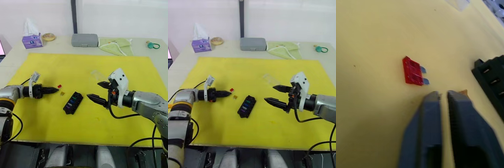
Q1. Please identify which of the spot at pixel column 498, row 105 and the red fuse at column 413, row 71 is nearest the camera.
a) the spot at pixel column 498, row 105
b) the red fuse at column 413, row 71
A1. b

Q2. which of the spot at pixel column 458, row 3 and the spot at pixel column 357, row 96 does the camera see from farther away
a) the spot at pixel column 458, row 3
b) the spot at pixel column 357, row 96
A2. a

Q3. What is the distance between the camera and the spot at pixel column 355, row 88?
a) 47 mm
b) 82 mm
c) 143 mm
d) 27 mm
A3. b

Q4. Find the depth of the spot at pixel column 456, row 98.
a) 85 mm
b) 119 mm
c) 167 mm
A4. a

